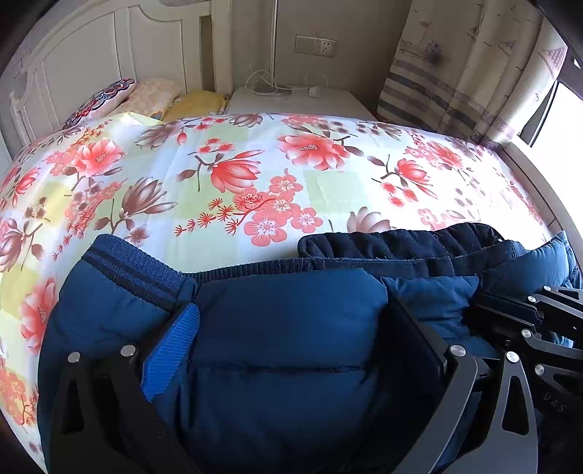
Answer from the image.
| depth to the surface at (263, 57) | 694 millimetres |
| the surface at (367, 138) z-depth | 259 millimetres |
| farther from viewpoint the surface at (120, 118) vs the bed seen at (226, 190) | the surface at (120, 118) |
